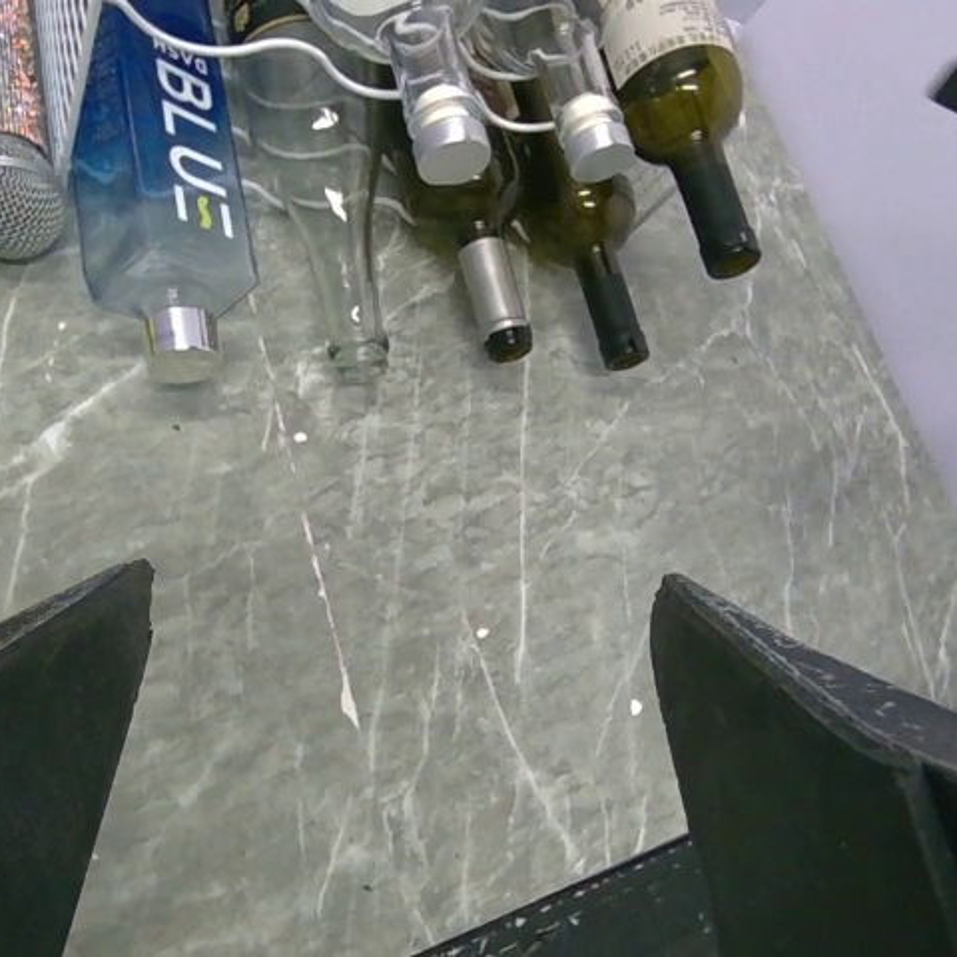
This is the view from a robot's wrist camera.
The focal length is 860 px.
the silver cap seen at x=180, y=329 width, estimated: 30 millimetres.
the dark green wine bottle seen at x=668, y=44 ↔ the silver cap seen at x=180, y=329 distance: 305 millimetres.
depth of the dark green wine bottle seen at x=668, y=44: 464 millimetres.
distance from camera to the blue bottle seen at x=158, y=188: 377 millimetres.
